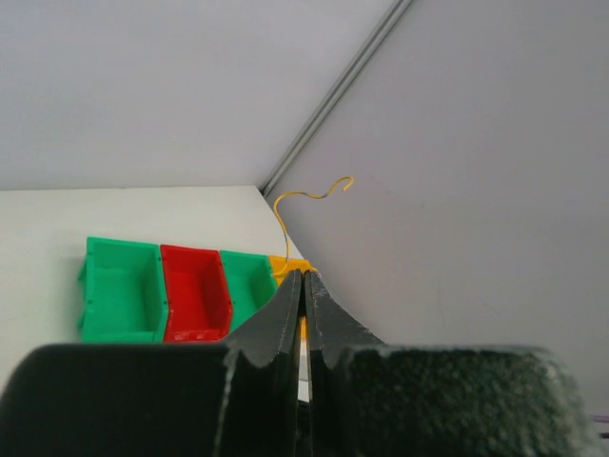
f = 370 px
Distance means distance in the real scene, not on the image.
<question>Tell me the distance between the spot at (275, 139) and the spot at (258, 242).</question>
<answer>About 27.9 cm</answer>
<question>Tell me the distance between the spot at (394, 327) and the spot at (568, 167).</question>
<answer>About 52.1 cm</answer>
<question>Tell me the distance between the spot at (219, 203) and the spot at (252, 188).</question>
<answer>About 15.7 cm</answer>
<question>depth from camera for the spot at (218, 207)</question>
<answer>About 96.7 cm</answer>
